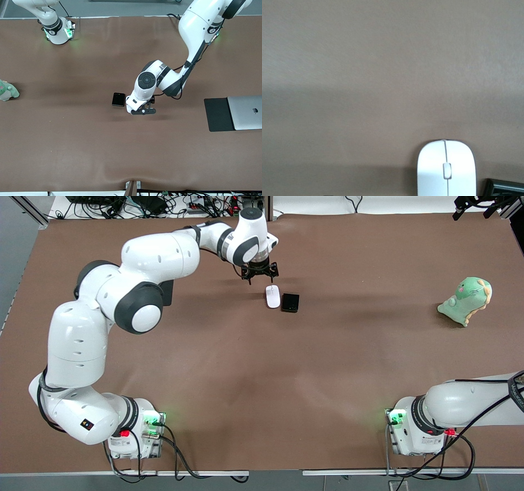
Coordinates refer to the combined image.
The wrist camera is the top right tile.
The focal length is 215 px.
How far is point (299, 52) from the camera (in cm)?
19.5
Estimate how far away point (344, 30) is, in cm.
19.2
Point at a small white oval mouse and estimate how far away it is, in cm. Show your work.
Pixel: (445, 188)
Opposite edges: (417, 190), (475, 190)
Apparent span = 475 - 417 = 58 px
Real span ≈ 5.5 cm
Depth = focal length × real span / apparent span = 215 × 5.5 / 58 = 20.4 cm
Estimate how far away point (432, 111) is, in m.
0.210
